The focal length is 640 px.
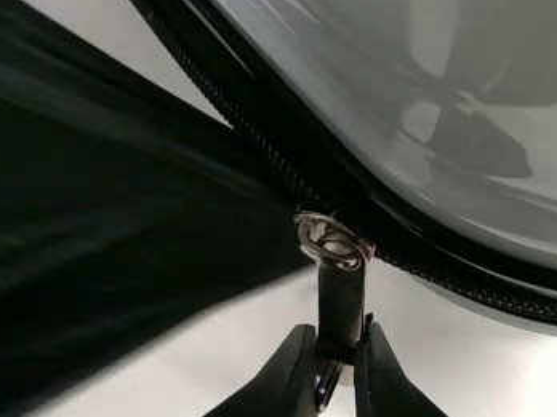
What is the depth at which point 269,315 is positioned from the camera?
24.0cm

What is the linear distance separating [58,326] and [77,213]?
2.0 centimetres

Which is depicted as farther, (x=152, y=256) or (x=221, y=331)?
(x=221, y=331)

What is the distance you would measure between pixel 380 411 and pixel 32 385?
5.6 cm

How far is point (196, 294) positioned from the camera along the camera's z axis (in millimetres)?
118

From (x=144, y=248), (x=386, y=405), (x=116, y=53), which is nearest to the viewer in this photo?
(x=386, y=405)

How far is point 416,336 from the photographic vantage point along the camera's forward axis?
0.222 meters

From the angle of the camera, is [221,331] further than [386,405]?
Yes

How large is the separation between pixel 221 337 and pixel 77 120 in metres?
0.160

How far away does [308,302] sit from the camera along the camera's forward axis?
0.237 meters

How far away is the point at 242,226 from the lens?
116 millimetres

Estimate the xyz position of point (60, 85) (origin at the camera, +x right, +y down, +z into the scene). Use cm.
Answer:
(-3.0, -1.7, 9.3)

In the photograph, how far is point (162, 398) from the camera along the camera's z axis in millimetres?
244

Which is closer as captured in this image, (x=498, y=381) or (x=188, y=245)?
(x=188, y=245)

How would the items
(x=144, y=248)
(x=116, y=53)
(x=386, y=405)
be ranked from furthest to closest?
(x=116, y=53), (x=144, y=248), (x=386, y=405)

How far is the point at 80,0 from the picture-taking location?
1.019ft

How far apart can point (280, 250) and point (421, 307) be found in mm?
120

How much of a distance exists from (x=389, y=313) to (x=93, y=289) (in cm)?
13.9

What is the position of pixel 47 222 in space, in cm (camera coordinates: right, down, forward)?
(-3.4, 0.2, 10.0)

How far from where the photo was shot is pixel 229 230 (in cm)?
11.6

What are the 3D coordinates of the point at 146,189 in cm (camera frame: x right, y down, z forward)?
(-2.1, -0.3, 10.8)

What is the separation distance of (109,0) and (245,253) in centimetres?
22.5

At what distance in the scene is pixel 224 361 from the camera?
0.241 meters
